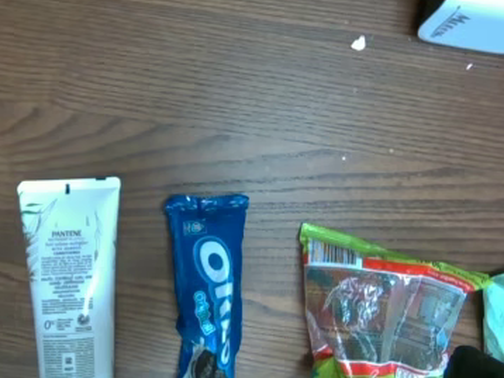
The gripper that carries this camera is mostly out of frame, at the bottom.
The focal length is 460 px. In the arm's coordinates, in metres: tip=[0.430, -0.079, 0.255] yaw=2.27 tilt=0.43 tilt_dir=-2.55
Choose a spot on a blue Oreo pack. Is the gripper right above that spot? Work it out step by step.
Blue Oreo pack: pixel (204, 217)
Spot straight below the gripper: (178, 249)
Offset right in the image ≈ 0.019 m
Offset up in the image ≈ 0.024 m
Image right, in the arm's axes = (cos(yaw), sin(yaw)) = (cos(2.27), sin(2.27)) = (-0.644, 0.765)
Image up, in the arm's axes = (-sin(yaw), cos(yaw)) = (-0.765, -0.644)
Move = offset right · image right + offset up · image up = 0.019 · (-0.644, 0.765) + 0.024 · (-0.765, -0.644) = (-0.031, -0.001) m
New position = tip + move = (0.430, -0.079) + (-0.031, -0.001) = (0.399, -0.080) m
Distance to move = √((-0.031)² + (-0.001)²) = 0.031 m
Lined up (within 0.02 m)? 0.031 ≥ 0.02, so no
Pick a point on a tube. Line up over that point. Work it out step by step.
Tube: pixel (68, 207)
Spot straight below the gripper: (178, 249)
Offset right in the image ≈ -0.082 m
Offset up in the image ≈ 0.030 m
Image right, in the arm's axes = (cos(yaw), sin(yaw)) = (cos(2.27), sin(2.27)) = (-0.644, 0.765)
Image up, in the arm's axes = (-sin(yaw), cos(yaw)) = (-0.765, -0.644)
Move = offset right · image right + offset up · image up = -0.082 · (-0.644, 0.765) + 0.030 · (-0.765, -0.644) = (0.030, -0.082) m
New position = tip + move = (0.430, -0.079) + (0.030, -0.082) = (0.460, -0.161) m
Distance to move = √(0.030² + (-0.082)²) = 0.087 m
Lined up before moving (within 0.02 m)? 0.087 ≥ 0.02, so no
